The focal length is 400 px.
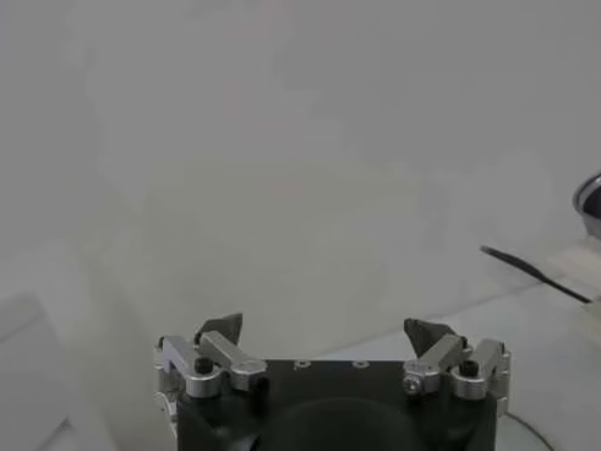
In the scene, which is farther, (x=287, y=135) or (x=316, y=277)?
(x=316, y=277)

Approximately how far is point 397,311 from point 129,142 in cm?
52.0

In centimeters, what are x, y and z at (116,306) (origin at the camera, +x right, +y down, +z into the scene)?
(-32.1, 14.2, 70.2)

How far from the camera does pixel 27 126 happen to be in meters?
0.626

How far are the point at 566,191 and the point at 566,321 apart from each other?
210 millimetres

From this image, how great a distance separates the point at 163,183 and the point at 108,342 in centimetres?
31.4

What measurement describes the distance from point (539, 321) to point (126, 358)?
0.690 m

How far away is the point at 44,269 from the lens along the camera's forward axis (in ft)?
2.256

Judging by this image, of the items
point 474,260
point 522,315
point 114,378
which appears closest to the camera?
point 522,315

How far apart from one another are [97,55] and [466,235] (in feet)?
2.096

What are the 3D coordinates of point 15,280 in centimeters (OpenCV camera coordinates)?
(-49.6, 9.4, 69.5)

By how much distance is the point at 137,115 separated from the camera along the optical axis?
618 mm

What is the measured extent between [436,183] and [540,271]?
23.9 cm

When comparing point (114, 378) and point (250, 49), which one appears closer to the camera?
point (250, 49)

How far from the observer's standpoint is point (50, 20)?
58.7cm

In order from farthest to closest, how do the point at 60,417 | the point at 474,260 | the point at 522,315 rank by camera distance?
the point at 474,260
the point at 522,315
the point at 60,417

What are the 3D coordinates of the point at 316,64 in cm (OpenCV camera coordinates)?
(2.3, -23.7, 59.4)

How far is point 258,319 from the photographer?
0.701m

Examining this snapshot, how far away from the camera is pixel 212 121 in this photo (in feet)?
2.027

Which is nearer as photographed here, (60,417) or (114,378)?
(60,417)

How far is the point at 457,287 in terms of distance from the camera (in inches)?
26.80

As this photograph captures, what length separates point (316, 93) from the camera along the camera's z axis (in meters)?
0.604

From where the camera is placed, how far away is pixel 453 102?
23.82 inches
